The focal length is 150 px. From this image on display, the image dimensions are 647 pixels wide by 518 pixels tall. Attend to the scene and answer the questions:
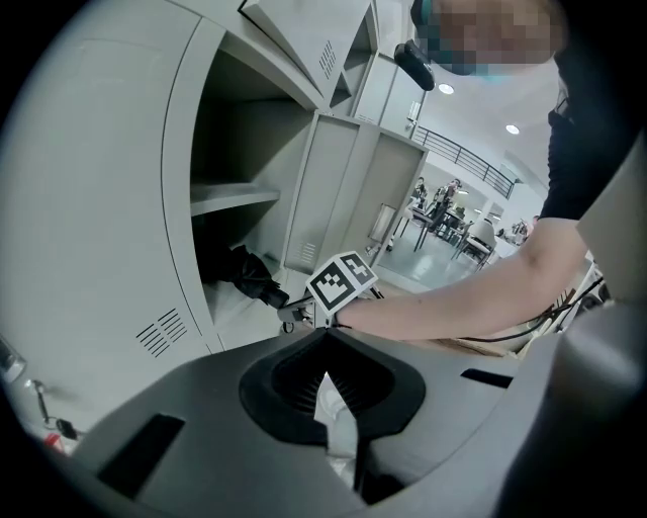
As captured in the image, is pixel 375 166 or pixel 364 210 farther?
pixel 364 210

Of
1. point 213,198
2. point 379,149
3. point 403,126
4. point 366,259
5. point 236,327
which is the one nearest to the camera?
point 213,198

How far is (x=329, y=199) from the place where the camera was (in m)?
0.35

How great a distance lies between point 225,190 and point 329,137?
9.57 inches

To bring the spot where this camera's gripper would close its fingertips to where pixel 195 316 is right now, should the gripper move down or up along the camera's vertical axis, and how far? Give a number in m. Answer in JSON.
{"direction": "down", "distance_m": 0.039}

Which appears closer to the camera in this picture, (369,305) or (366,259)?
(369,305)

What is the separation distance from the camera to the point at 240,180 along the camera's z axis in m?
0.37

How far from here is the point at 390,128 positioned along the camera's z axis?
47.3 cm

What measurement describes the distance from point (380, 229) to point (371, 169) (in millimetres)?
143

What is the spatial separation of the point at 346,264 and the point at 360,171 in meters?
0.22

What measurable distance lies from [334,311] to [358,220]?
238mm

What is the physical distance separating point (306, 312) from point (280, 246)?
25.2 cm

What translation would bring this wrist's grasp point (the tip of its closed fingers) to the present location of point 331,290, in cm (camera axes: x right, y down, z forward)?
(0.1, -0.8, 10.7)

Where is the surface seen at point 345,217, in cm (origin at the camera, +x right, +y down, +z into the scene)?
(5.0, -10.3, 35.9)

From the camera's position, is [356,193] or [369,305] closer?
[369,305]

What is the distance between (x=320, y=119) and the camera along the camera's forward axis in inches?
10.29

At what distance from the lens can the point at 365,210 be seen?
1.148 ft

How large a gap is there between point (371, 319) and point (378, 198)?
266 mm

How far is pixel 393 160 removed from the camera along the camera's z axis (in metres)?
0.28

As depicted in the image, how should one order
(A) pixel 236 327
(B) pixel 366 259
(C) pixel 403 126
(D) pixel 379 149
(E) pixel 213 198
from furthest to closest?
(C) pixel 403 126 → (B) pixel 366 259 → (A) pixel 236 327 → (D) pixel 379 149 → (E) pixel 213 198

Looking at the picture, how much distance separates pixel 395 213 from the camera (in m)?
0.34

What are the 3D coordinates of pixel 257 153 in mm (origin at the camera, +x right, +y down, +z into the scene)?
(-176, -278, 333)

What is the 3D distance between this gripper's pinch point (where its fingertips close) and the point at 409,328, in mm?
137

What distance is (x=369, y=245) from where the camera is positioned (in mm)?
390

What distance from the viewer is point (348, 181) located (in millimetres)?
318

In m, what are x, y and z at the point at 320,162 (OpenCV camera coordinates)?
(-0.008, -0.219, 0.310)

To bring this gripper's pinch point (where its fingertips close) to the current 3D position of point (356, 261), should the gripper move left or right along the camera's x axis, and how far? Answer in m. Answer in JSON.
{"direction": "right", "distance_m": 0.043}
